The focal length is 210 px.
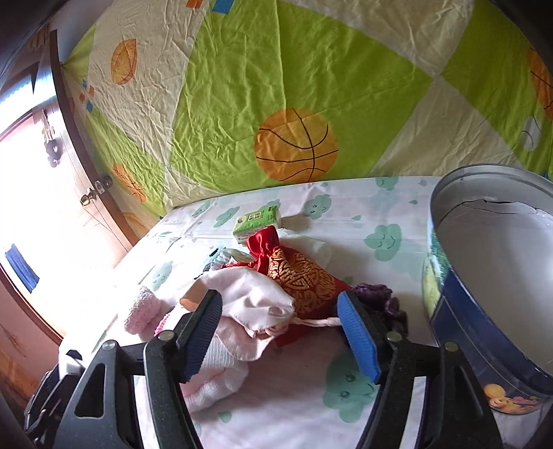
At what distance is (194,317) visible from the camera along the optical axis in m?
0.086

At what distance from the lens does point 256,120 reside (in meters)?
0.312

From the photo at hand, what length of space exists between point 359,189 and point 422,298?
0.218 meters

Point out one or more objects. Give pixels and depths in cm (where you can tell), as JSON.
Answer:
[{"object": "round tin", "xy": [498, 276]}, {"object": "green tissue pack", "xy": [258, 221], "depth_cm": 30.1}, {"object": "pinkish cloth", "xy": [252, 297], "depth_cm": 16.0}, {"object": "dark purple scrunchie", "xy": [384, 301], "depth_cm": 14.6}]

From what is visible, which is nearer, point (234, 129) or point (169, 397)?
point (169, 397)

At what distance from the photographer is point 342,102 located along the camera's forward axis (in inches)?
9.87

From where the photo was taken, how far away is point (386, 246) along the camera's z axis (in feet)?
0.712

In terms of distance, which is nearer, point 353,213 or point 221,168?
point 353,213

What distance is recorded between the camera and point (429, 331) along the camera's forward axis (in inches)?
5.03

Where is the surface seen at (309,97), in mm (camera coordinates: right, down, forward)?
(45, -205, 259)

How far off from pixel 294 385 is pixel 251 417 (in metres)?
0.045

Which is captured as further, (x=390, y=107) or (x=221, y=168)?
(x=221, y=168)

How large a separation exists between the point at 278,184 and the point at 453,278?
361 mm

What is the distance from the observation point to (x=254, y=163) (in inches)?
14.94

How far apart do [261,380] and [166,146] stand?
488mm

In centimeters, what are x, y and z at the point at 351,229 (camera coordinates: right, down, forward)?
(9.3, -1.0, 26.1)

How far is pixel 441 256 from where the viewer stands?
0.108m

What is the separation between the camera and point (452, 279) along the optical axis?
9.3cm
